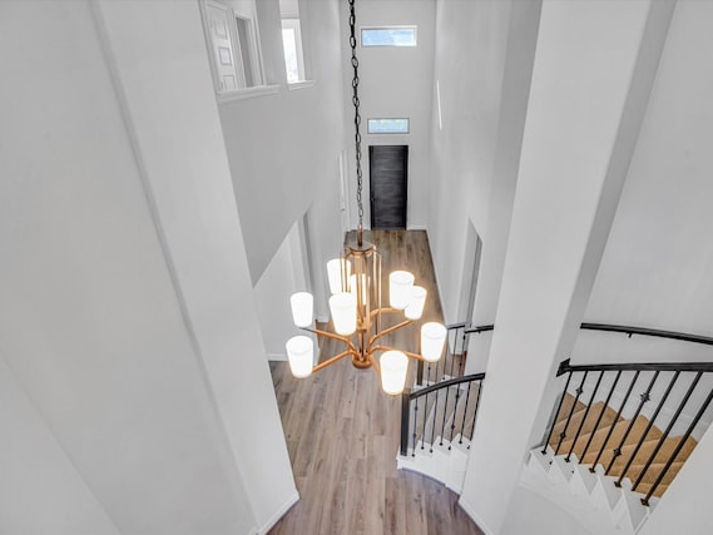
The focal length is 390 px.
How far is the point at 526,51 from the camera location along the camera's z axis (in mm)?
2850

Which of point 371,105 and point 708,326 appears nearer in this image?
point 708,326

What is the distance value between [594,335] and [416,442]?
6.59 ft

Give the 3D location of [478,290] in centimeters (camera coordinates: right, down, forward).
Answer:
(125, 23, 390)

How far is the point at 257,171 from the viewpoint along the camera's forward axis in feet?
9.26

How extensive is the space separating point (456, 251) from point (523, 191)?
10.4ft

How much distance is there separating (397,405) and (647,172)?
3286 mm

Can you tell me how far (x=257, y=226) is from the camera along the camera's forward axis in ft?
9.40

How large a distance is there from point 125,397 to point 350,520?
2.62 meters

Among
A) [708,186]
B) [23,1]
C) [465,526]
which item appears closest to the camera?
[23,1]

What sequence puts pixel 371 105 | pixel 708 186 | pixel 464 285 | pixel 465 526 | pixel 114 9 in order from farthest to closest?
pixel 371 105, pixel 464 285, pixel 465 526, pixel 708 186, pixel 114 9

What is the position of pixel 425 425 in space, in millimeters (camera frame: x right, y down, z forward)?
(741, 1682, 4080)

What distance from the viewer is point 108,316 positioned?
4.86 ft

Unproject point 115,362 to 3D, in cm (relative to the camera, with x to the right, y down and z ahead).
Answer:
(-93, 37, 154)

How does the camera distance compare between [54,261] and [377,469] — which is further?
[377,469]

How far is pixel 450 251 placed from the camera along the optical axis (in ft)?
18.4

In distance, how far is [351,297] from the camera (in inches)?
74.5

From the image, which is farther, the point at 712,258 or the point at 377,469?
the point at 377,469

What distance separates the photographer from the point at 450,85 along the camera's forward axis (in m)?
5.51

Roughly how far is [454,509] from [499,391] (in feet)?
5.32

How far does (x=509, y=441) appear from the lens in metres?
2.46

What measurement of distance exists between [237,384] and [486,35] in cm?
353

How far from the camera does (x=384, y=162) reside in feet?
28.2
